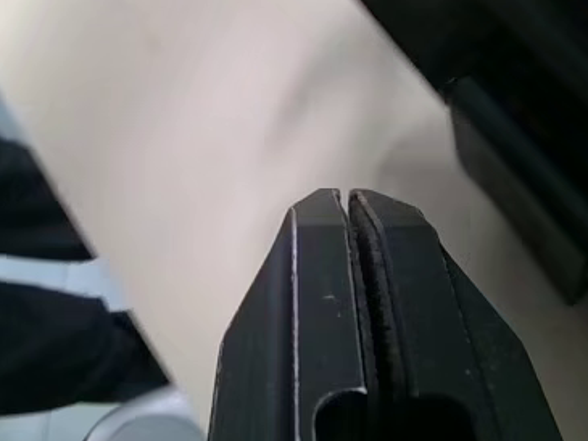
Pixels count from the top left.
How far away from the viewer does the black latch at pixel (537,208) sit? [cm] 8.4 cm.
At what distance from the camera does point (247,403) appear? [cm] 6.1 cm.
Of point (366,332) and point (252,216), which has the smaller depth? Point (366,332).
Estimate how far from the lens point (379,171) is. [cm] 11.9 cm.
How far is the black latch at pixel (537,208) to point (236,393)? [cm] 4.6 cm.
